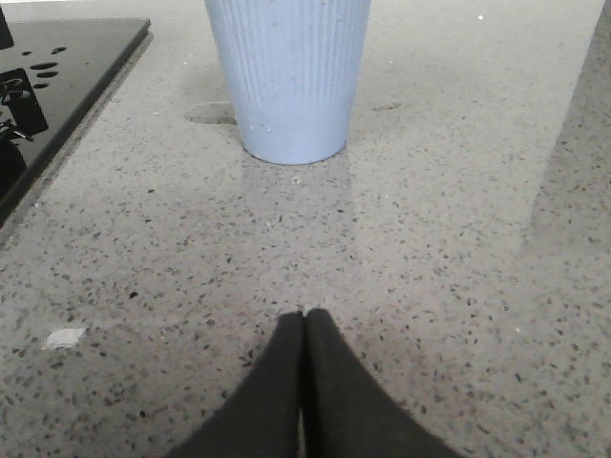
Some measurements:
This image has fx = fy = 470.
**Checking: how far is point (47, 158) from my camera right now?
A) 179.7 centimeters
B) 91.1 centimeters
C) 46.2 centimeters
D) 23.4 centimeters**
D

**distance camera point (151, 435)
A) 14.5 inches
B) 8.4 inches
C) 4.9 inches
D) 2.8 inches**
C

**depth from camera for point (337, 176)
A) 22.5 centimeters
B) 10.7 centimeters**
A

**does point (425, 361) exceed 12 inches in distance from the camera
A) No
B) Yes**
A

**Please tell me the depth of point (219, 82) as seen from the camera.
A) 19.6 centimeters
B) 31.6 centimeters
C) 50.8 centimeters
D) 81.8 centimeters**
B

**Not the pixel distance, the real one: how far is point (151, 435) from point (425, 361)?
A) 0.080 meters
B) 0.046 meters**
A

